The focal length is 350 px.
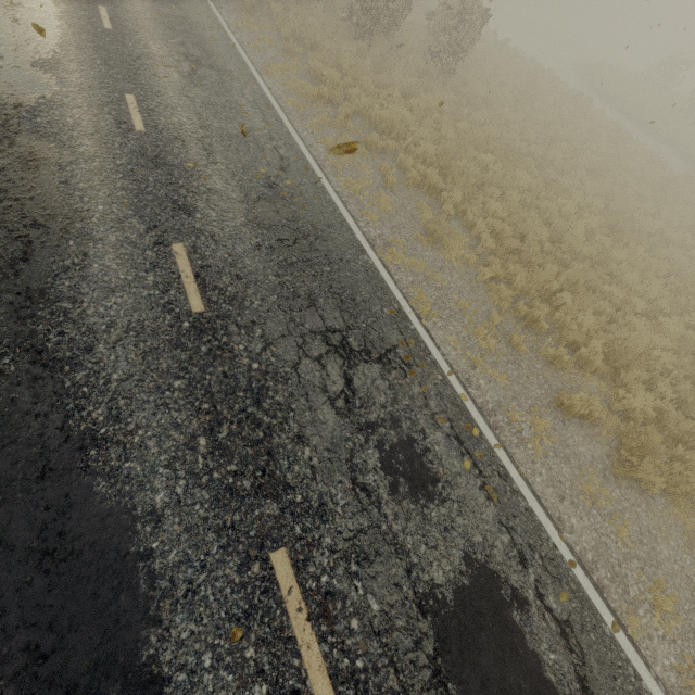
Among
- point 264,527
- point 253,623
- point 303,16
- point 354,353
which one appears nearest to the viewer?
point 253,623

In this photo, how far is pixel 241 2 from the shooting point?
14125 mm

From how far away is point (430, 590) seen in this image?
408 centimetres

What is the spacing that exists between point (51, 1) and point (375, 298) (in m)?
12.3

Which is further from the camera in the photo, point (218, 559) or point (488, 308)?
point (488, 308)

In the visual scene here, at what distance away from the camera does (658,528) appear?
570cm

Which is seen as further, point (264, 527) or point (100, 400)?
point (100, 400)

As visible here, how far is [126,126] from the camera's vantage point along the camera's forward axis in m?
7.30

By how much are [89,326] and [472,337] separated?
6452 millimetres

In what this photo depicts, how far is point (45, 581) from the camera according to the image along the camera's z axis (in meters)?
3.29

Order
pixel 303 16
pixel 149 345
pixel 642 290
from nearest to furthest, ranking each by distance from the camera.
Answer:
pixel 149 345 < pixel 642 290 < pixel 303 16

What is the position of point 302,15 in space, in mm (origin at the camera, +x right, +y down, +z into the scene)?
(-1903, -14007, 14672)

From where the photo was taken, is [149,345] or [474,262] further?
[474,262]

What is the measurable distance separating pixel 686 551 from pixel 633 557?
116 centimetres

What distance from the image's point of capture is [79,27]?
903cm

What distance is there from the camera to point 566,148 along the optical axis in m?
13.8

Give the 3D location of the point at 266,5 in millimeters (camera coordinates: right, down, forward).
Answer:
(-3263, -13775, 14016)

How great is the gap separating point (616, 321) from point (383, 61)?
13.6m

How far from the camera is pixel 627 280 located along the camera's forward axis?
9.47 m

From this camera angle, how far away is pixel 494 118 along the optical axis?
45.8ft

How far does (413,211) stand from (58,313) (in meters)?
7.69

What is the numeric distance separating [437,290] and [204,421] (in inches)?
209

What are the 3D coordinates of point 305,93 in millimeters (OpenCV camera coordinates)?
(-1332, -8078, 11070)
